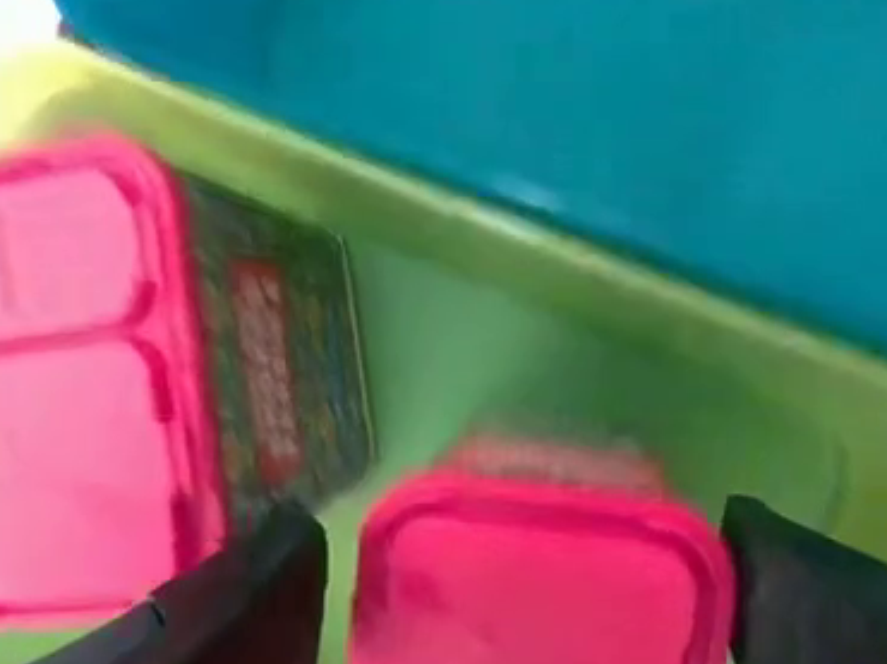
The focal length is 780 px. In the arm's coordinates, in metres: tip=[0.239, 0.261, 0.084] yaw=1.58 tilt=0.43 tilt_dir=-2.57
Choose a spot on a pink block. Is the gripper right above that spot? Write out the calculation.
Pink block: pixel (538, 650)
Spot straight below the gripper: (517, 543)
Gap right in the picture ≈ 0.005 m
Gap up in the picture ≈ -0.009 m
Picture right, in the arm's axes = (cos(yaw), sin(yaw)) = (cos(1.58), sin(1.58)) = (-0.009, 1.000)
Picture up, in the arm's axes = (-sin(yaw), cos(yaw)) = (-1.000, -0.009)
Move = gap right · picture right + gap up · picture up = 0.005 · (-0.009, 1.000) + (-0.009) · (-1.000, -0.009) = (0.009, 0.005) m
Target = tip + move = (0.239, 0.261) + (0.009, 0.005) = (0.248, 0.266) m
Distance to move = √(0.009² + 0.005²) = 0.010 m
Lined up (within 0.02 m)? 0.010 < 0.02, so yes
